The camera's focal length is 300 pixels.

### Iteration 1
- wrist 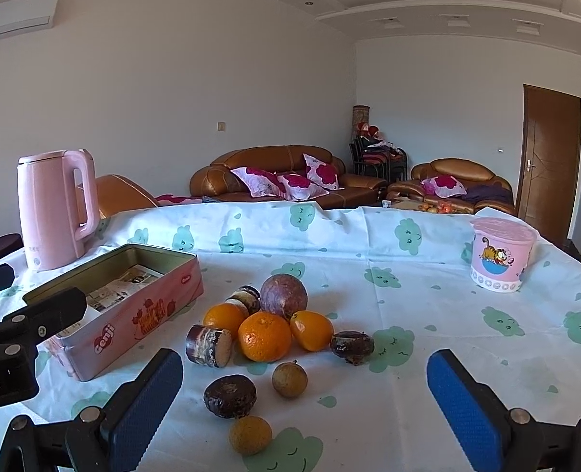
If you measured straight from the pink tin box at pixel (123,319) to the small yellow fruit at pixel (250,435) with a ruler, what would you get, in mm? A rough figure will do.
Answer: 167 millimetres
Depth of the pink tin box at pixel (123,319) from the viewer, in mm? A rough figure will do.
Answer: 237 millimetres
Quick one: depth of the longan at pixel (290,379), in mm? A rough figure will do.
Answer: 190 millimetres

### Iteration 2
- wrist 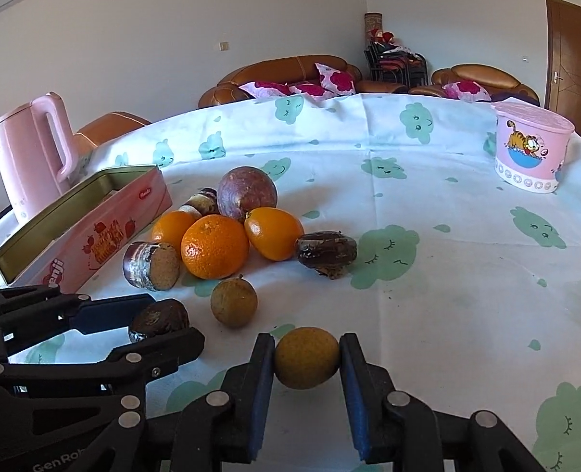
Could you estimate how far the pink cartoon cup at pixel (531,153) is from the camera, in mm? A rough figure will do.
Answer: 219 millimetres
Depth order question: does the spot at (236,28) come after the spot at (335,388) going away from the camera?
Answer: Yes
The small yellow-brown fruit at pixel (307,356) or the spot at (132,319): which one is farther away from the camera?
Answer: The spot at (132,319)

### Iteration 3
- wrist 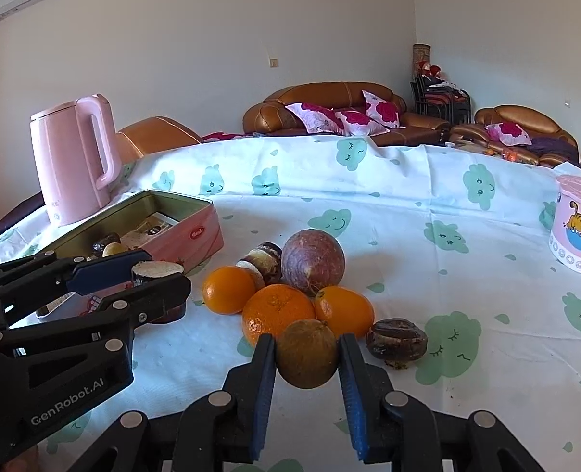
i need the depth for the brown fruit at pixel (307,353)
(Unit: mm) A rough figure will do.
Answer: 103 millimetres

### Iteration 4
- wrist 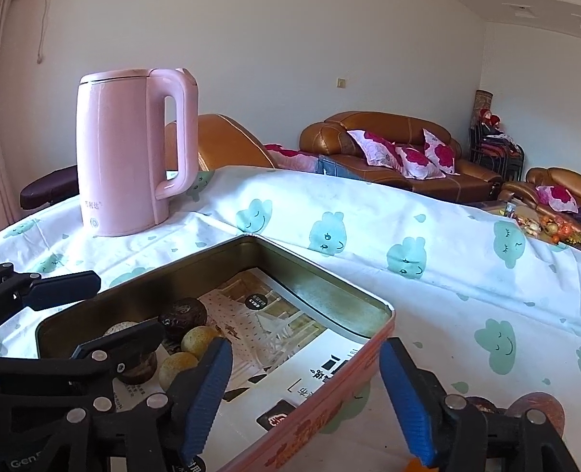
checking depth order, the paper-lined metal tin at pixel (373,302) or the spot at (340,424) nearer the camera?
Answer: The spot at (340,424)

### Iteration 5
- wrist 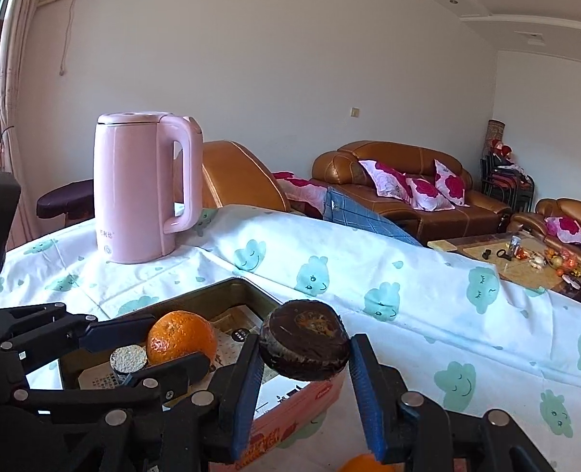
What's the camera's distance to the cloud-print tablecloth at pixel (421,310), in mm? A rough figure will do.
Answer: 301 millimetres
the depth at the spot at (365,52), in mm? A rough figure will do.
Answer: 2347 millimetres
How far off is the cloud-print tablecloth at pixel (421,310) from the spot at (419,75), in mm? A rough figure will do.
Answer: 3250 millimetres
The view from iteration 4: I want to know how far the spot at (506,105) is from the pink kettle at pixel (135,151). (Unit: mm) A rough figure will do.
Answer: 4478 millimetres
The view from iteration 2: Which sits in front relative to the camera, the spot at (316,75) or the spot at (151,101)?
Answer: The spot at (151,101)

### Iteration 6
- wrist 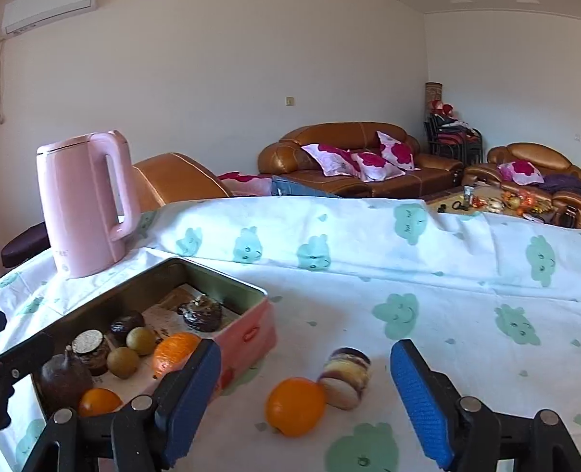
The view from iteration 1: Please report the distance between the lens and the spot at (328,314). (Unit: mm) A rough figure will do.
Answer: 300 millimetres
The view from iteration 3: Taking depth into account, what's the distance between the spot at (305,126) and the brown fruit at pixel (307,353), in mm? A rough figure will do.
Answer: 2315 millimetres
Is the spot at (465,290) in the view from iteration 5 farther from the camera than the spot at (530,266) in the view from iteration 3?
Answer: Yes
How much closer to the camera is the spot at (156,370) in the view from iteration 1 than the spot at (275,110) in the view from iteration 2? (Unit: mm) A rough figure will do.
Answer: 312 millimetres
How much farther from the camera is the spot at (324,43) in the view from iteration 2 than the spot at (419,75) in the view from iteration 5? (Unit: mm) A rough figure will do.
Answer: 419 millimetres
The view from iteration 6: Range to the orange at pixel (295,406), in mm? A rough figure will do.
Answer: 149 millimetres
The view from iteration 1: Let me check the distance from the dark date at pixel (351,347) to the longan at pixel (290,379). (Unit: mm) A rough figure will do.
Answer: 57 millimetres
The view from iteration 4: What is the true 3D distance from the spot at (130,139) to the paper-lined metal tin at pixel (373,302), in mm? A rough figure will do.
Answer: 325 millimetres
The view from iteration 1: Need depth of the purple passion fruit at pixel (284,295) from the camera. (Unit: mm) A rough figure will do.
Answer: 269 millimetres
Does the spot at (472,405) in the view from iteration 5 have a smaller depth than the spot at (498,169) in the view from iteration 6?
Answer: Yes
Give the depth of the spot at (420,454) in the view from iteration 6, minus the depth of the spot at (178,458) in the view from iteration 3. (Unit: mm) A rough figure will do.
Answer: 80 millimetres
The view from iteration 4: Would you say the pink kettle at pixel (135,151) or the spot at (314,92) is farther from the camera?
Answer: The spot at (314,92)
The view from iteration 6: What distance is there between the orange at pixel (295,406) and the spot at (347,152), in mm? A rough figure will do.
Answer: 2484 millimetres
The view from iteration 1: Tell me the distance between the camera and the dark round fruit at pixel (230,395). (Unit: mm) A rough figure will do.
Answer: 171 millimetres
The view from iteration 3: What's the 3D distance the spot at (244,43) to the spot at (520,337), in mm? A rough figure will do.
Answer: 2794 millimetres
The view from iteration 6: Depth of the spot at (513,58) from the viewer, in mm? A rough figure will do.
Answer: 2496 millimetres
